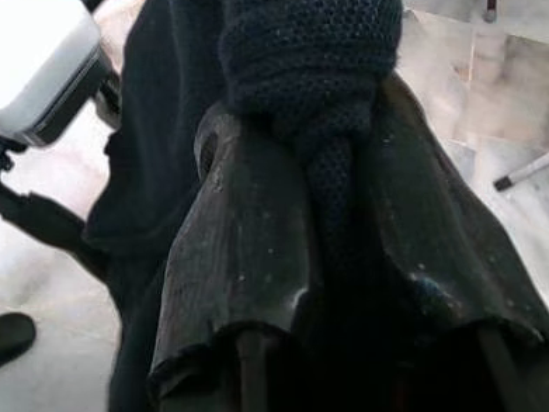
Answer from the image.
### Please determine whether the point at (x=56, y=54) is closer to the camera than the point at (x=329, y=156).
No.

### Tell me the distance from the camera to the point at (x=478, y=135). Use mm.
1173

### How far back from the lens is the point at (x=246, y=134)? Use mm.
69

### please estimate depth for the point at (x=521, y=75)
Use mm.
1269

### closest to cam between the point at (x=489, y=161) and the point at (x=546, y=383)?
point at (x=546, y=383)

